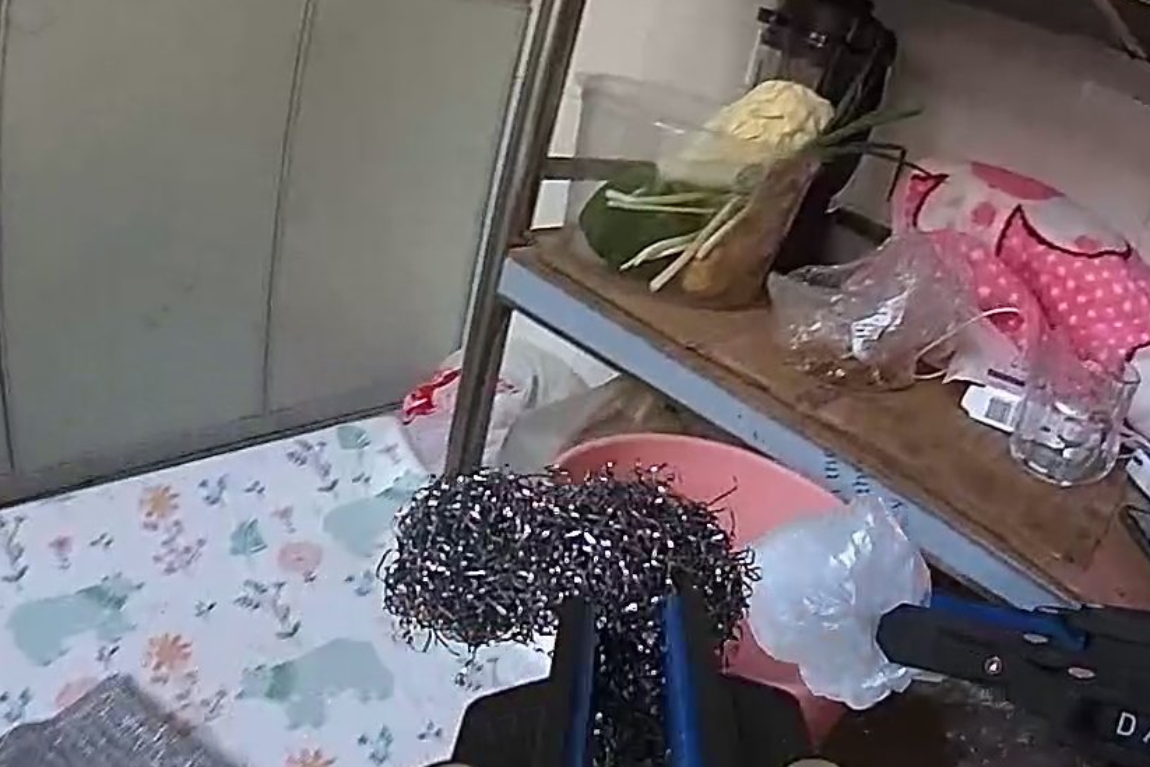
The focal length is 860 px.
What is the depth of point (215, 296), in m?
1.054
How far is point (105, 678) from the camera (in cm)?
28.9
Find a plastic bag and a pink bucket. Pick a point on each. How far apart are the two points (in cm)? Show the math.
Plastic bag: pixel (830, 576), depth ≈ 24.7 cm
Pink bucket: pixel (752, 493), depth ≈ 57.9 cm
Gap across the image ≈ 2.3 cm
Depth gap = 57.9 - 24.7 = 33.2 cm
Distance = √(gap across the image² + depth gap²) = √(2.3² + 33.2²) = 33.3 cm
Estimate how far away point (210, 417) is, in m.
1.139
